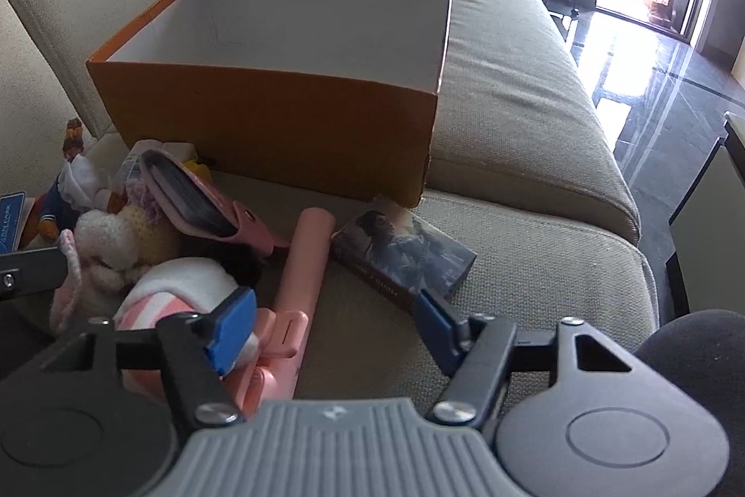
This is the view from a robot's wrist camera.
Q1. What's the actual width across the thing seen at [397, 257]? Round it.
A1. 6 cm

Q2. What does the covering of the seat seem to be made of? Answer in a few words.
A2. Woven fabric

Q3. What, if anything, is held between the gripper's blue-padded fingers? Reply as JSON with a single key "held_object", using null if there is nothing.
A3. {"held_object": null}

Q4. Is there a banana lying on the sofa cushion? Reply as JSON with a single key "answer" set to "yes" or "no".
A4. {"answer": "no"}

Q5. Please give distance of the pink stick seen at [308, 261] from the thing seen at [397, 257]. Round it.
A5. 6 cm

